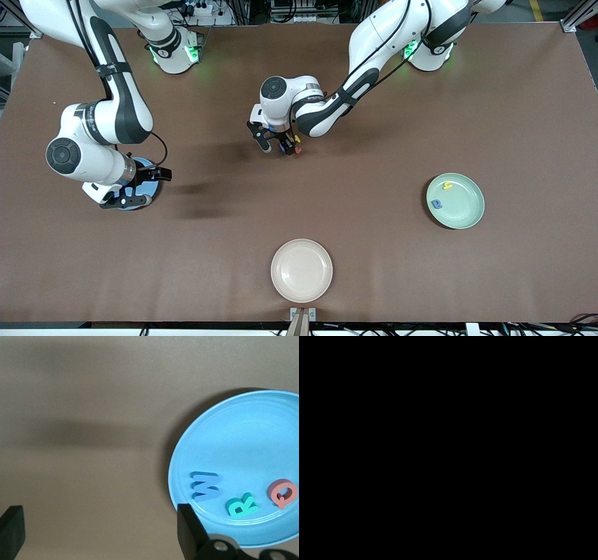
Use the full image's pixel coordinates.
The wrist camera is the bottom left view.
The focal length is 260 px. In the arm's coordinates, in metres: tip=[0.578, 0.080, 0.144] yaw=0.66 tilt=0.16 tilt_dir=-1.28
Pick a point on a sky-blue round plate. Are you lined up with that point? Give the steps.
Sky-blue round plate: at (251, 426)
Spot straight below the gripper: (114, 431)
Gap right in the image ≈ 0.155 m
Gap up in the image ≈ 0.007 m
Image right, in the arm's axes = (cos(yaw), sin(yaw)) = (cos(0.66), sin(0.66)) = (0.790, 0.613)
Image up, in the arm's axes = (-sin(yaw), cos(yaw)) = (-0.613, 0.790)
Move = gap right × image right + gap up × image up = 0.155 × (0.790, 0.613) + 0.007 × (-0.613, 0.790) = (0.118, 0.101) m
New position = tip + move = (0.578, 0.080) + (0.118, 0.101) = (0.696, 0.181) m
Length of the move = √(0.118² + 0.101²) = 0.155 m
Lined up (within 0.02 m)? 0.155 ≥ 0.02, so no
